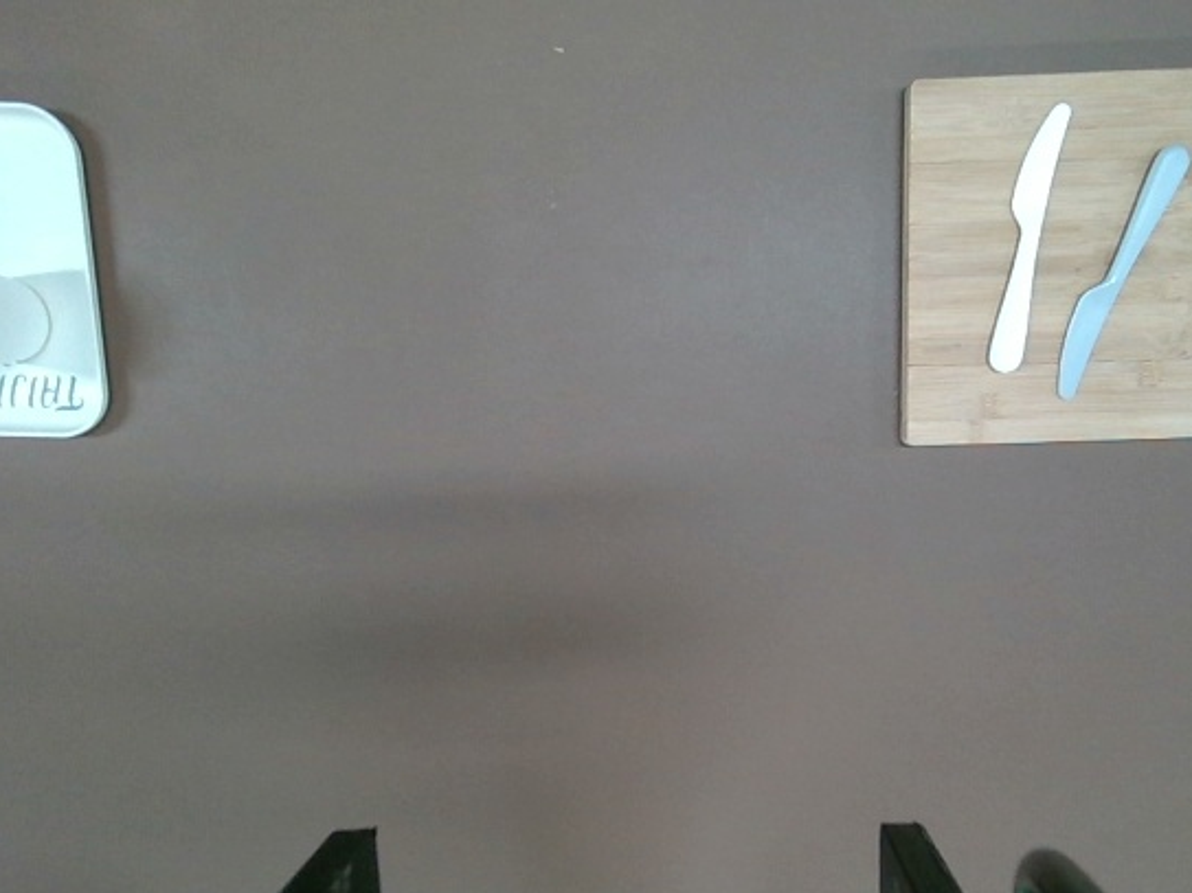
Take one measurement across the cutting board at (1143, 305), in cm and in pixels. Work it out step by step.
Actual span ≈ 24.2 cm
Endpoints: (1136, 74), (1148, 438)
Span in the image = √((1148 - 1136)² + (438 - 74)²) = 364 px
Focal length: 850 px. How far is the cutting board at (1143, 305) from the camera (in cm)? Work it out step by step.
Distance from the camera = focal length × actual span / span in the image = 850 × 24.2 / 364 = 56.5 cm
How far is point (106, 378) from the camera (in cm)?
59.9
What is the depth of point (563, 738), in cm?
65.2
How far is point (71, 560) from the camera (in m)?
0.628
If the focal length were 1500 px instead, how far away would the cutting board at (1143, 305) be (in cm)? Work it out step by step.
Distance from the camera = focal length × actual span / span in the image = 1500 × 24.2 / 364 = 99.7 cm
